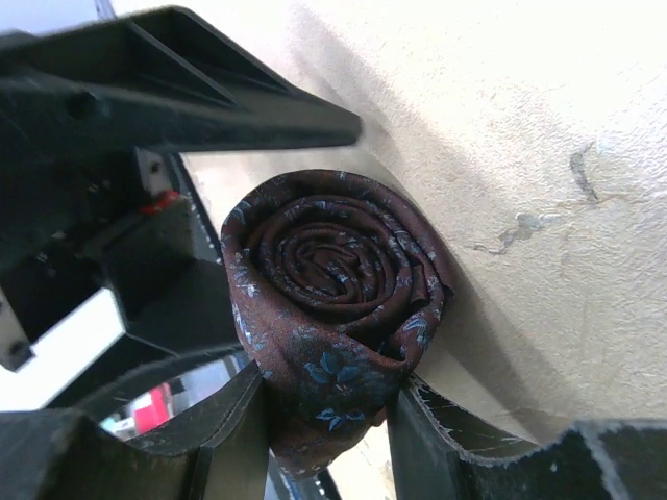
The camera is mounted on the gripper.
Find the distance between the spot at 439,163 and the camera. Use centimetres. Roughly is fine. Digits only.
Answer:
14
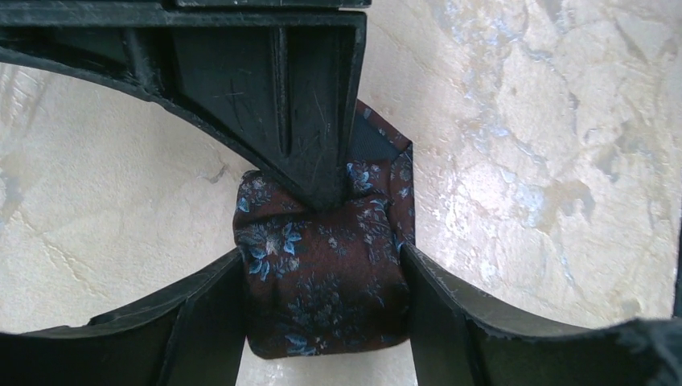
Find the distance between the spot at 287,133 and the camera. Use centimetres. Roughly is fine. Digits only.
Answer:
11
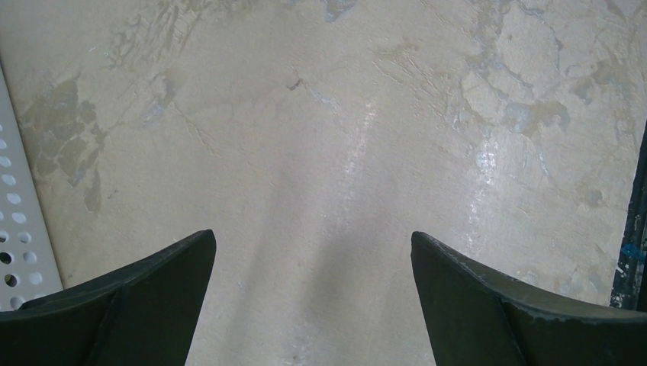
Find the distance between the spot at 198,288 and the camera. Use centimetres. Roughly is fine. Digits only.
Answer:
13
